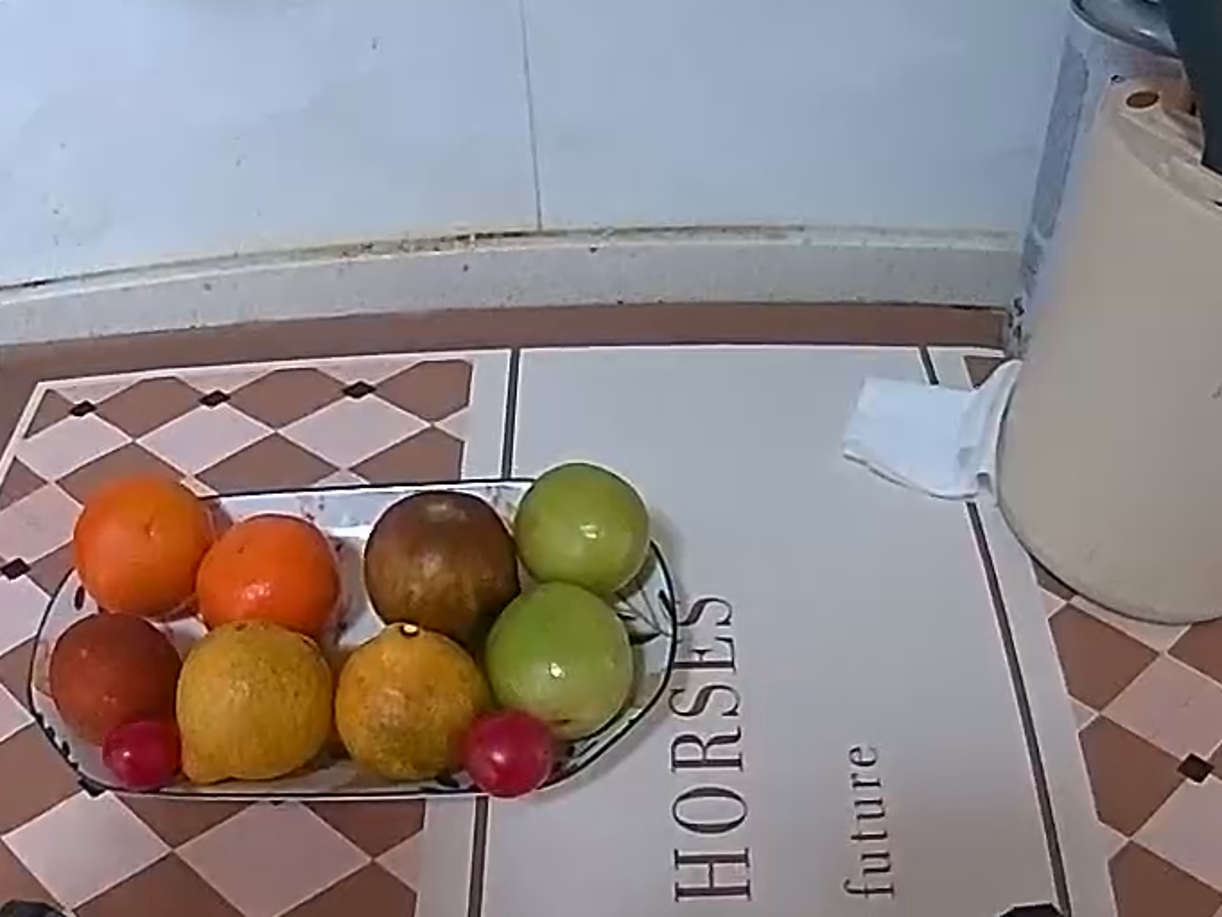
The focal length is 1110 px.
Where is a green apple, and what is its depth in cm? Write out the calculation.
Pixel: (578, 526)
Edges: (518, 511), (650, 543)
Span in pixels = sqrt((650 - 518)^2 + (543 - 511)^2) = 136 px
Actual span: about 5.3 cm
Distance from the camera = focal length * actual span / span in pixels = 1110 * 5.3 / 136 = 43.3 cm
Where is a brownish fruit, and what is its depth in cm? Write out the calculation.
Pixel: (438, 558)
Edges: (367, 542), (517, 582)
Span in pixels = sqrt((517 - 367)^2 + (582 - 542)^2) = 155 px
Actual span: about 6.2 cm
Distance from the camera = focal length * actual span / span in pixels = 1110 * 6.2 / 155 = 44.4 cm
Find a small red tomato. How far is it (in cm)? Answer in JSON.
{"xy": [508, 754], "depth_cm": 38.4}
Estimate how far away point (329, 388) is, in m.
0.586
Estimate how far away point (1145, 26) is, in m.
0.387
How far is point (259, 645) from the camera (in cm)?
40.0
